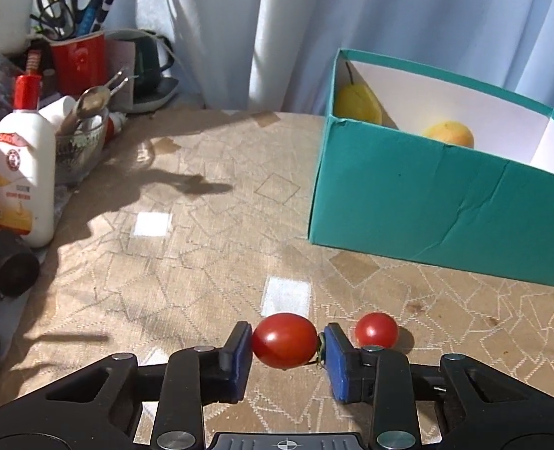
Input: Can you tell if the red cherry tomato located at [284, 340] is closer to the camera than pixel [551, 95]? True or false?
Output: True.
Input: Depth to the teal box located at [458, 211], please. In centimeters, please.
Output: Estimated at 25.0 cm.
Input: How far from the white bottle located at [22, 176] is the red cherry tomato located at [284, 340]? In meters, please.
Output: I'd say 0.268 m.
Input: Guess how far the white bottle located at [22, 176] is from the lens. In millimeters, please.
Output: I'd estimate 263 mm.
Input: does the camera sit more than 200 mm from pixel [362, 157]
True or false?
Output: True.
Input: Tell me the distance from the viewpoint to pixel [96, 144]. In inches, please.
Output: About 13.4 in.
